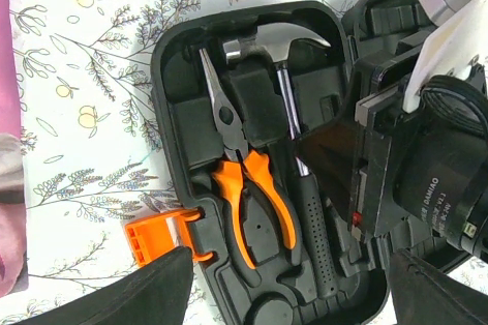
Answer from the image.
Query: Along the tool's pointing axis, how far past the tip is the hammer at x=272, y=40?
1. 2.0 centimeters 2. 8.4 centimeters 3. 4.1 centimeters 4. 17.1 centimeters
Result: 4
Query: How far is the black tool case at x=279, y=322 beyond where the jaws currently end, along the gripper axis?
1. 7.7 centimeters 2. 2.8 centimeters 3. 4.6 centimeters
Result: 3
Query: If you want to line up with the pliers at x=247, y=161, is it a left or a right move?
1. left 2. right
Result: 1
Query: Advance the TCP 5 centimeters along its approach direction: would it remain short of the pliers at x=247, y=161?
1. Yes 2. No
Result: 1
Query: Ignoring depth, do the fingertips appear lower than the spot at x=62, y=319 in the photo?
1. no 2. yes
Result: 1
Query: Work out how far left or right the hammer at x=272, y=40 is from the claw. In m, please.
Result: 0.013 meters left
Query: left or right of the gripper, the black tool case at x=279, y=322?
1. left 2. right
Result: 1
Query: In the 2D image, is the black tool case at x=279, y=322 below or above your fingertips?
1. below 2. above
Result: 1
